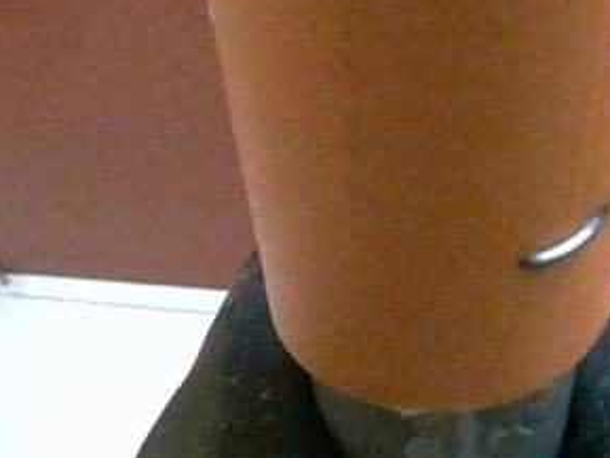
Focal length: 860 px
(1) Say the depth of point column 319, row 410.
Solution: 68 mm
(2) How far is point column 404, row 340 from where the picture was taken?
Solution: 57 mm
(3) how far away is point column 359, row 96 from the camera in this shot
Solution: 57 mm
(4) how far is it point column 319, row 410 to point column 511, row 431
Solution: 15 mm
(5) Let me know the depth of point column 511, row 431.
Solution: 62 mm
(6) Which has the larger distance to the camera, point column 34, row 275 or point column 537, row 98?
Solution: point column 34, row 275
